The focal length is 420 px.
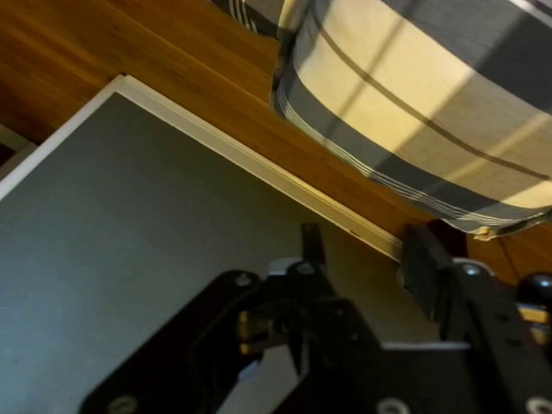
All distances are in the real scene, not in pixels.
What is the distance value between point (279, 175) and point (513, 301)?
178.5cm

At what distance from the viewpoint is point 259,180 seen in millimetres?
1837

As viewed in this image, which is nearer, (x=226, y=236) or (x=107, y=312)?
(x=107, y=312)

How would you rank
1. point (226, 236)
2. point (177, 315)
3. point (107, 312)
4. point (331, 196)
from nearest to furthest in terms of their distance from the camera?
point (177, 315), point (107, 312), point (226, 236), point (331, 196)

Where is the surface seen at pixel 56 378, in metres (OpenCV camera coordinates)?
(-0.698, 0.546, 1.350)

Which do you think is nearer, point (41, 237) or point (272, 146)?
point (41, 237)

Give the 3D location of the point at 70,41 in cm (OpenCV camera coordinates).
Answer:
(-89.8, -72.6, 186.5)

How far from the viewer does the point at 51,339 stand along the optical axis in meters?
1.390

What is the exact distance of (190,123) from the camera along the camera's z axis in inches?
73.31

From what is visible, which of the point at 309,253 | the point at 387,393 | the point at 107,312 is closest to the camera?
the point at 387,393

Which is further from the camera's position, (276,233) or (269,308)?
(276,233)

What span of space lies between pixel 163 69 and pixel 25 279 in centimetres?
95.1

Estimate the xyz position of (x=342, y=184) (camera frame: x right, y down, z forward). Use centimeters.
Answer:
(28.7, -9.7, 180.3)

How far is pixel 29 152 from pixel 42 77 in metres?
0.783

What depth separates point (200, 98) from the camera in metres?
1.791

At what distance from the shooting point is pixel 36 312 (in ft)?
4.630

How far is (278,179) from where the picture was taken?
6.118ft

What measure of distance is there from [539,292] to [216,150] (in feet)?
5.834

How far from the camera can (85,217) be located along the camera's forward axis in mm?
1584

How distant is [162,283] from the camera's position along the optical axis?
1547 mm

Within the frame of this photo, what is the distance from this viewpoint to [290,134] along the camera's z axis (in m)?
1.721

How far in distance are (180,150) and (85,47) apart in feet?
2.048

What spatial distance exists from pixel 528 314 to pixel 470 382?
0.136 ft
